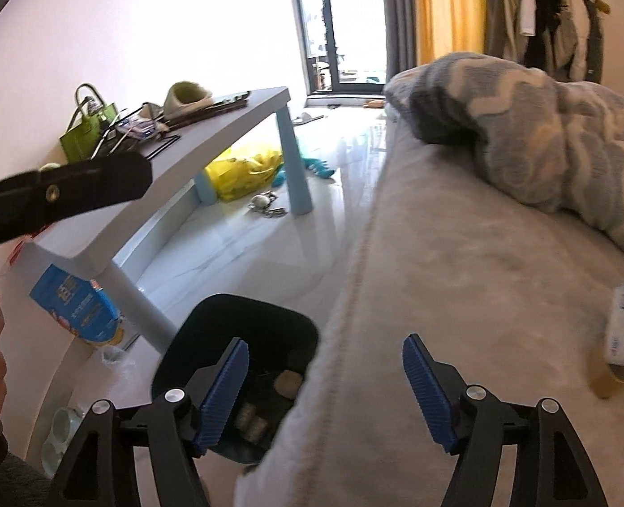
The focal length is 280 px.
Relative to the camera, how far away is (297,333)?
1.252 ft

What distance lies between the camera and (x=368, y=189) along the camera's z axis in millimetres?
1060

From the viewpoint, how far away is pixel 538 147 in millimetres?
182

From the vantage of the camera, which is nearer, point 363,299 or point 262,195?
point 363,299

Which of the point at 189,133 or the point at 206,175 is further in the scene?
the point at 206,175

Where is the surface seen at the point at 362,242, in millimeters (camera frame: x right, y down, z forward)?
(46, -10, 250)

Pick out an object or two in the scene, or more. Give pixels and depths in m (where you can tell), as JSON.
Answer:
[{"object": "green bag", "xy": [85, 131]}, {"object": "blue package", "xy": [74, 305]}, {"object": "black trash bin", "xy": [253, 332], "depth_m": 0.483}, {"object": "brown tape roll", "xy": [613, 381]}, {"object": "grey-blue low table", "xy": [235, 117], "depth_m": 0.535}, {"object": "yellow bag", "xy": [244, 171], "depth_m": 1.094}]

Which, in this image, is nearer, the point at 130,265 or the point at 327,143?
the point at 130,265

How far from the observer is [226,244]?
0.949 meters

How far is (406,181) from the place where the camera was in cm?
29.3

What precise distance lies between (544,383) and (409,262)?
0.133 m

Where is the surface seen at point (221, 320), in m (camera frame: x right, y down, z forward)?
(-0.155, 0.113, 0.440)

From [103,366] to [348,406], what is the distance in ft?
2.901

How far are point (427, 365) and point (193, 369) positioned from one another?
1.400 feet

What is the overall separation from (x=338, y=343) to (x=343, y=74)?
7.834ft

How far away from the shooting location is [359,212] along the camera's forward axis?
967 millimetres

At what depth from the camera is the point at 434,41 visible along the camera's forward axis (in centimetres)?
118.9

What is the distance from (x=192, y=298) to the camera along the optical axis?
79.5cm
